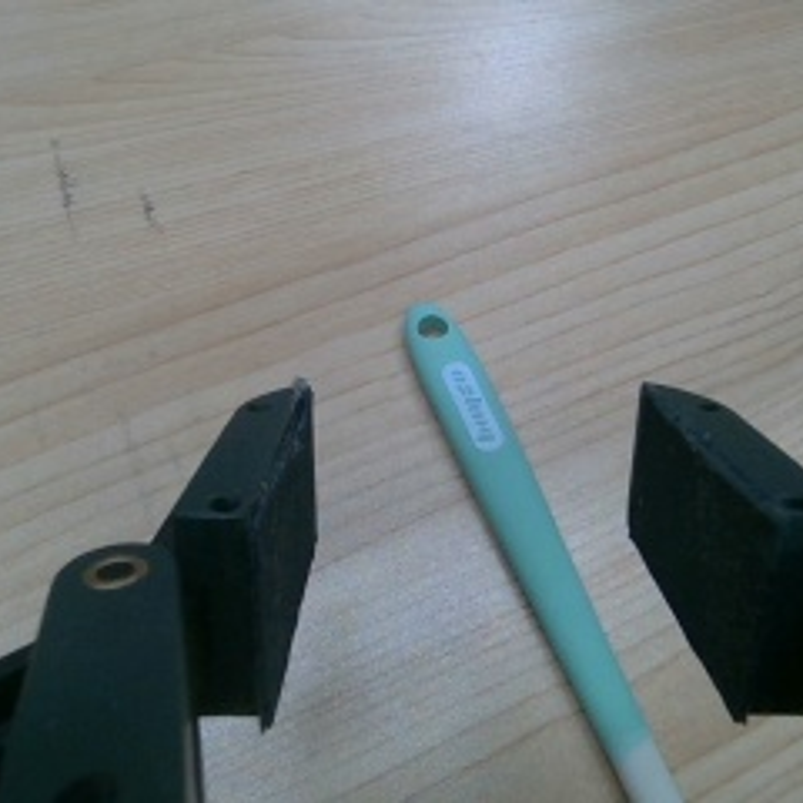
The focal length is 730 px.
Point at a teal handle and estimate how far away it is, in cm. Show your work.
Pixel: (470, 409)
Edges: (512, 569), (563, 543)
Size in pixels = √((563 - 512)² + (569 - 543)²) = 57 px
Physical size ≈ 1.2 cm
Distance = focal length × physical size / size in pixels = 730 × 1.2 / 57 = 15.4 cm
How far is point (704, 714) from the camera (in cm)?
14.1
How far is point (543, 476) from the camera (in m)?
0.17
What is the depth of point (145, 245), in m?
0.20
